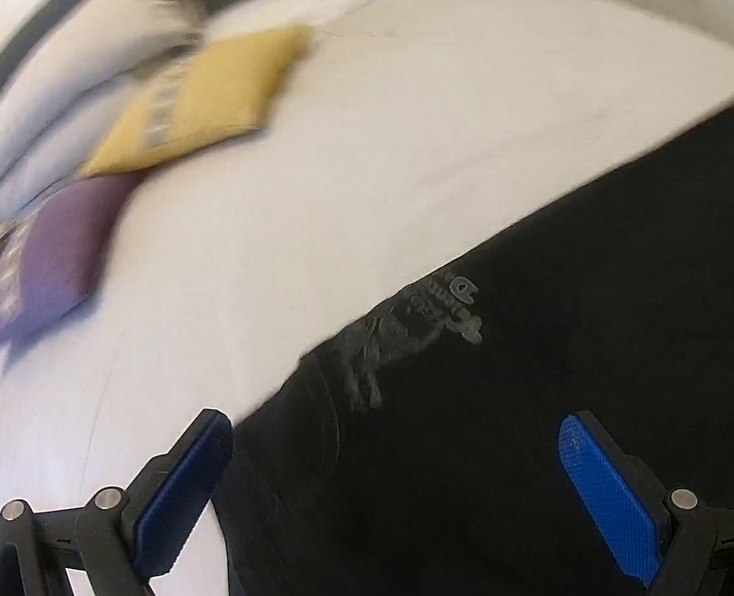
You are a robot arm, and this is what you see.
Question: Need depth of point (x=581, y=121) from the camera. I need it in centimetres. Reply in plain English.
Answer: Close to 35.0cm.

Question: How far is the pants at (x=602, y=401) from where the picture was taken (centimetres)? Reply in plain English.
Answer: 19.8cm from the camera.

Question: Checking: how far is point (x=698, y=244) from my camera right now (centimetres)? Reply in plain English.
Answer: 22.6cm.

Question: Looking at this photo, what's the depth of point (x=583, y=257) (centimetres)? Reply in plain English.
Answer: Roughly 25.4cm.

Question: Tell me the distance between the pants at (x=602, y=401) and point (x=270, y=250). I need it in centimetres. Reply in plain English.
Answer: It comes to 31.6cm.

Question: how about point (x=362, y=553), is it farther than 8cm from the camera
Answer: yes

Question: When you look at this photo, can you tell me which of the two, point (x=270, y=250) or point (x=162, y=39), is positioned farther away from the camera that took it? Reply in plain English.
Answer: point (x=162, y=39)

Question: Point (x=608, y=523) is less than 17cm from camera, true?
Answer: yes

